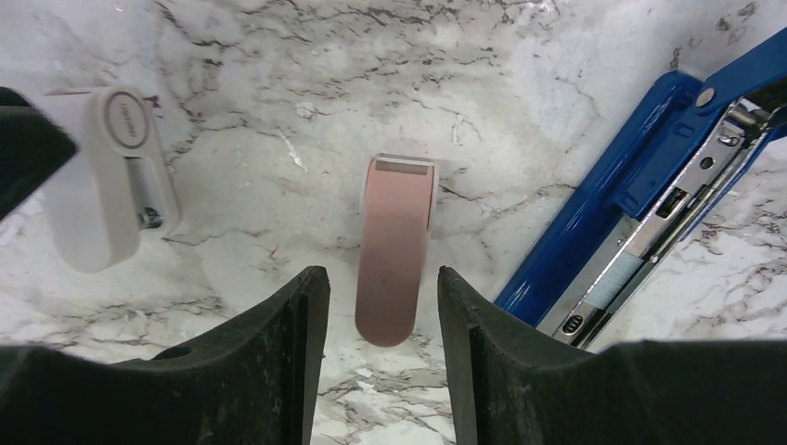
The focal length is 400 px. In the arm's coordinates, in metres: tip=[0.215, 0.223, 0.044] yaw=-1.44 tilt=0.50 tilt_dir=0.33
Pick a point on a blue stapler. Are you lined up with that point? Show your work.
Blue stapler: pixel (701, 127)
Going straight down, the gripper lands at: (381, 275)
Offset right in the picture: about 0.098 m
Offset up in the picture: about 0.054 m
Picture right, in the arm's axes = (cos(yaw), sin(yaw)) = (cos(-1.44), sin(-1.44)) = (0.130, -0.991)
Picture up, in the arm's axes = (-sin(yaw), cos(yaw)) = (0.991, 0.130)
Move = offset right * picture right + offset up * picture up = 0.098 * (0.130, -0.991) + 0.054 * (0.991, 0.130) = (0.066, -0.090) m
Target = tip + move = (0.215, 0.223) + (0.066, -0.090) = (0.281, 0.133) m
Distance to move = sqrt(0.066^2 + (-0.090)^2) = 0.112 m
Lined up (within 0.02 m)? 0.112 >= 0.02, so no
